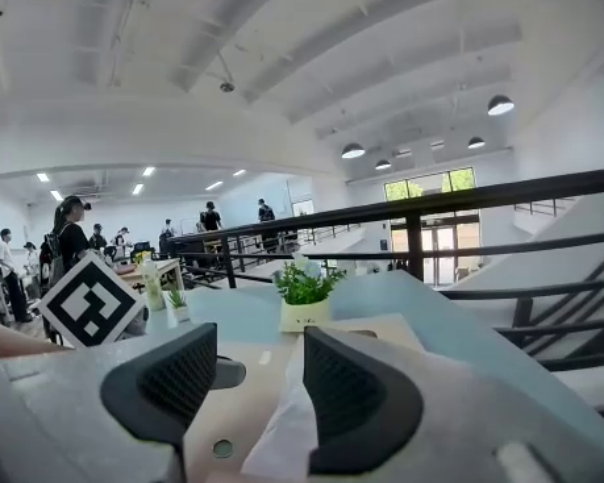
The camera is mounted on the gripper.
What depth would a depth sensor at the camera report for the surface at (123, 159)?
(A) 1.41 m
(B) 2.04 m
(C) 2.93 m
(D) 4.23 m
B
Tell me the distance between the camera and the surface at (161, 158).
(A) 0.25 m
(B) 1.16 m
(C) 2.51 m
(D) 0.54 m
C
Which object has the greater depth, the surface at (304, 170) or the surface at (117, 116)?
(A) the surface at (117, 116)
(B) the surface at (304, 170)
B
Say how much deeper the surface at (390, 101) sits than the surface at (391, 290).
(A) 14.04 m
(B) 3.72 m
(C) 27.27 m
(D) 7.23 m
B
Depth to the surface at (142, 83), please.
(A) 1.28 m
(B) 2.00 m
B
